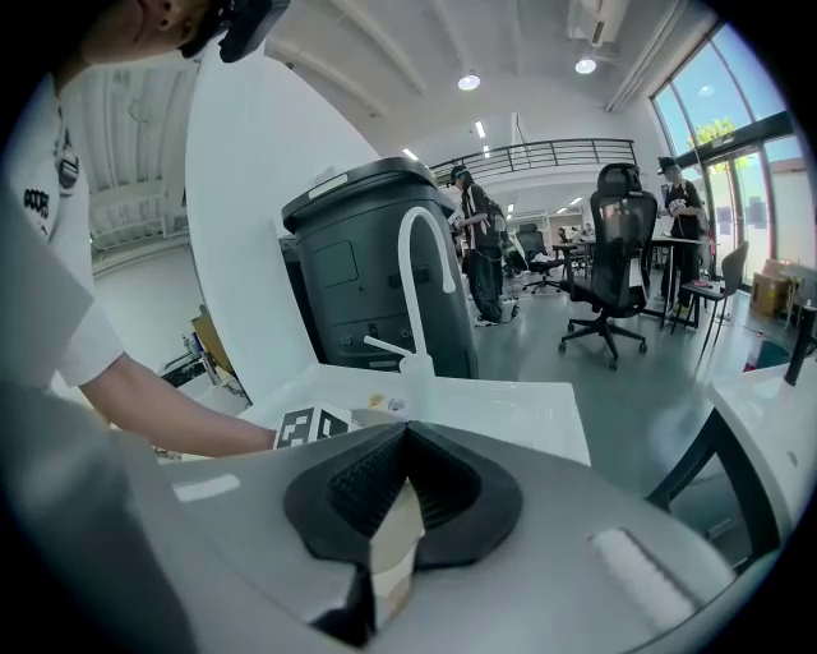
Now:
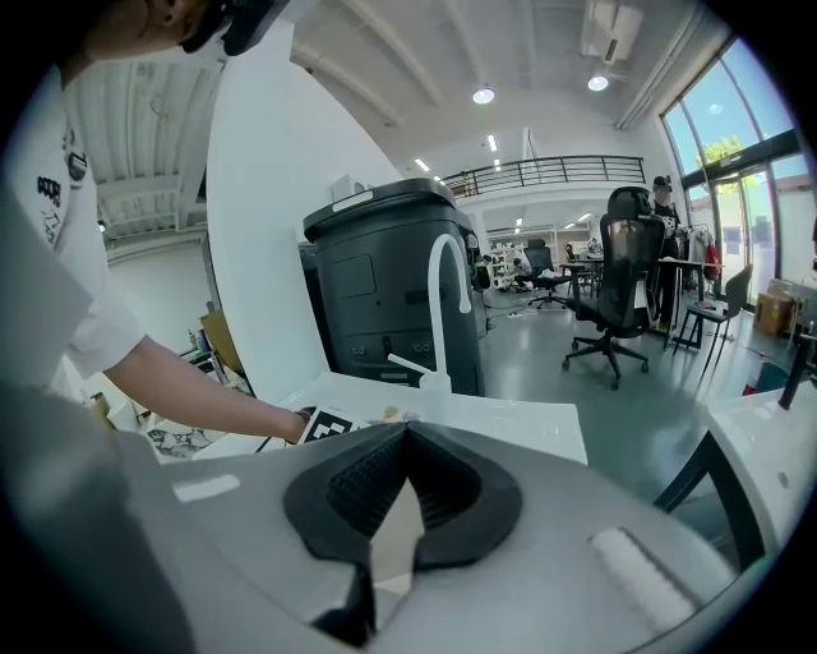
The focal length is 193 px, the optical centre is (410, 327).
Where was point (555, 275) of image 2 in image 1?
[549, 259]
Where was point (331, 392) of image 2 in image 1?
[321, 384]
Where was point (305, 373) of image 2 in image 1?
[294, 366]
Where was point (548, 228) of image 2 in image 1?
[540, 213]
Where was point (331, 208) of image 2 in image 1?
[307, 195]
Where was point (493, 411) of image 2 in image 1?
[483, 394]
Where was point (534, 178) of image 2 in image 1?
[524, 163]
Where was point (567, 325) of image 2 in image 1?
[562, 308]
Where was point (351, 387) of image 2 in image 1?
[340, 377]
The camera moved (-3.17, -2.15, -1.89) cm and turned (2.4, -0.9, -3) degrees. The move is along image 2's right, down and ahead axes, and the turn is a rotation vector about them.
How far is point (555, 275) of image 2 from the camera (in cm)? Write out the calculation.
Same point in image 1: (549, 259)
Lens distortion: too large to triangulate
Depth ≈ 246.5 cm
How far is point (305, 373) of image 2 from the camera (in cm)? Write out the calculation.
Same point in image 1: (294, 366)
Lens distortion: too large to triangulate
Depth ≈ 58.0 cm
